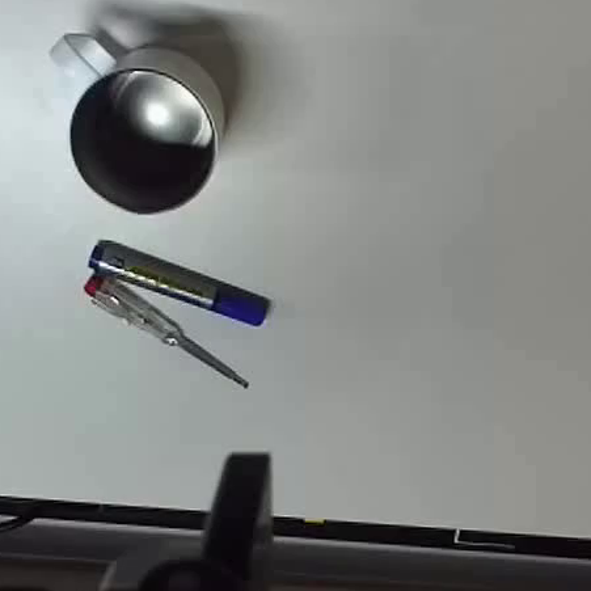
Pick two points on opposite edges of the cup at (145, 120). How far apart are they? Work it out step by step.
True span ~ 9.8 cm
Endpoints: (131, 50), (164, 210)
Span in the image = sqrt((164 - 131)**2 + (210 - 50)**2) = 163 px
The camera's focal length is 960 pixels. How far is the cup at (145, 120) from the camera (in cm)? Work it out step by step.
Distance from the camera = focal length * true span / span in the image = 960 * 9.8 / 163 = 57.7 cm
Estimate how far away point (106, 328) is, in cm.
70.9
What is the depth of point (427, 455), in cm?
78.4
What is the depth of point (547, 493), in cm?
81.0
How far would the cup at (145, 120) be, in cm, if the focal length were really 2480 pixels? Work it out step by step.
Distance from the camera = focal length * true span / span in the image = 2480 * 9.8 / 163 = 149.1 cm
